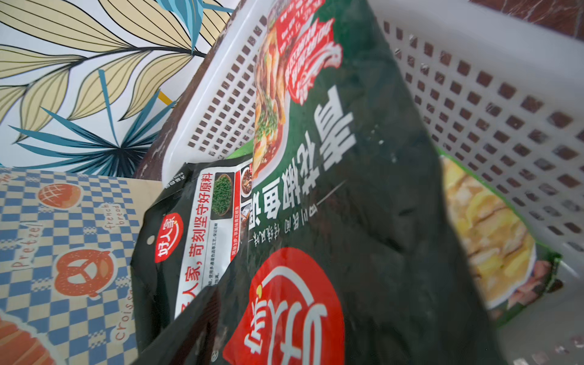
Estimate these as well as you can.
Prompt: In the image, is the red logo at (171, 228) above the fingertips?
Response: Yes.

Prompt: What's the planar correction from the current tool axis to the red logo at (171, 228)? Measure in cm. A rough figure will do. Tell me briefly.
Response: Move 12 centimeters left and 5 centimeters down.

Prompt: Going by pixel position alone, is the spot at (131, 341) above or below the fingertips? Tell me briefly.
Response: The spot at (131, 341) appears below the fingertips in the photo.

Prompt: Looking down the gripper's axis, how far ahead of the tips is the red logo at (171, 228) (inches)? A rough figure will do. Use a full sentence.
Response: The red logo at (171, 228) lies ahead of the gripper tips, along the gripper axis, by 4 inches.

